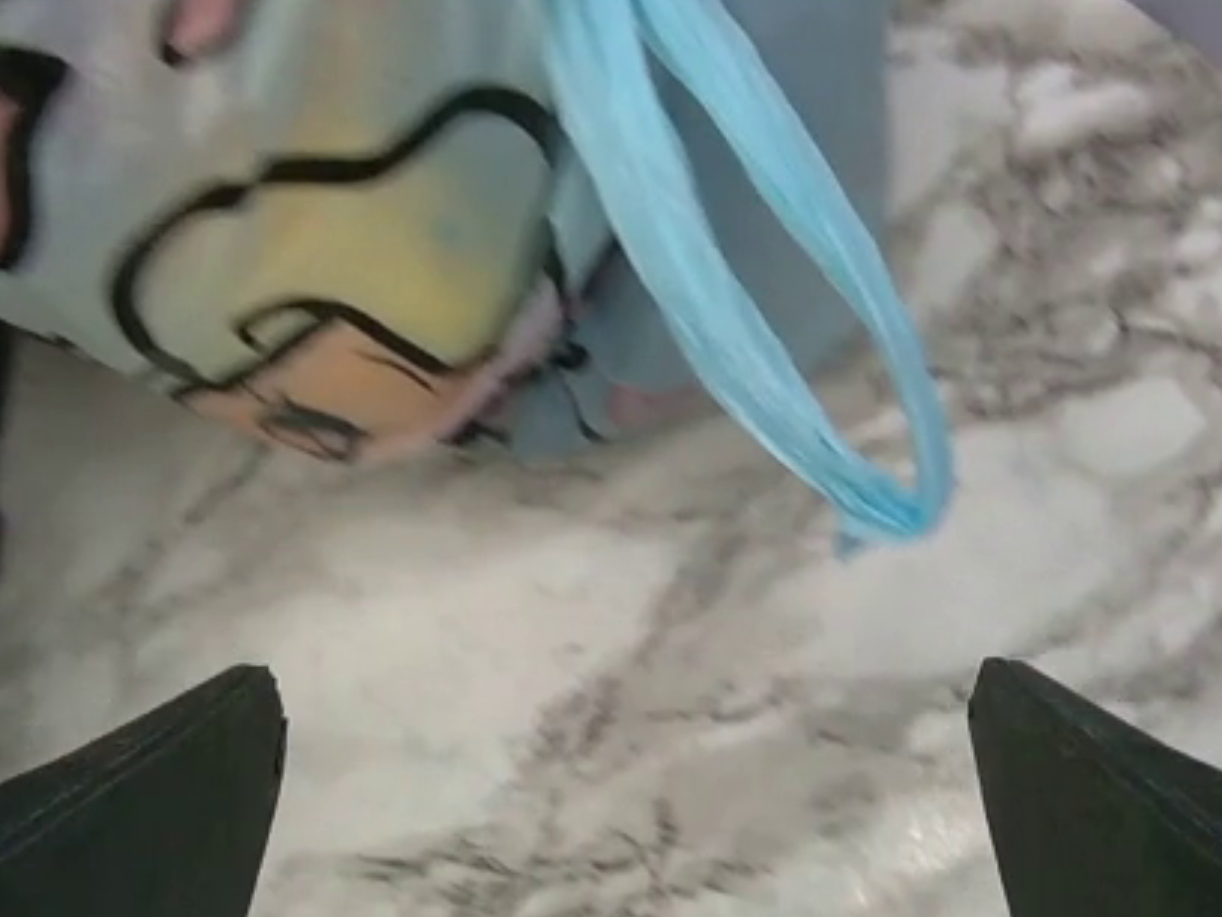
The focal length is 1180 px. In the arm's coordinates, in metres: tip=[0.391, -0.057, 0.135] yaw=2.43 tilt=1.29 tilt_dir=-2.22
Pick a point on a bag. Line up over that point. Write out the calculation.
Bag: pixel (380, 132)
Where the gripper would land: (766, 841)
Offset right in the picture ~ -0.040 m
Offset up in the picture ~ 0.097 m
Picture right, in the arm's axes = (cos(yaw), sin(yaw)) = (cos(2.43), sin(2.43)) = (-0.757, 0.653)
Picture up, in the arm's axes = (-sin(yaw), cos(yaw)) = (-0.653, -0.757)
Move = offset right * picture right + offset up * picture up = -0.040 * (-0.757, 0.653) + 0.097 * (-0.653, -0.757) = (-0.033, -0.100) m
Target = tip + move = (0.391, -0.057) + (-0.033, -0.100) = (0.358, -0.157) m
Distance to move = sqrt((-0.033)**2 + (-0.100)**2) = 0.105 m
Lined up before moving (within 0.02 m)? 0.105 >= 0.02, so no
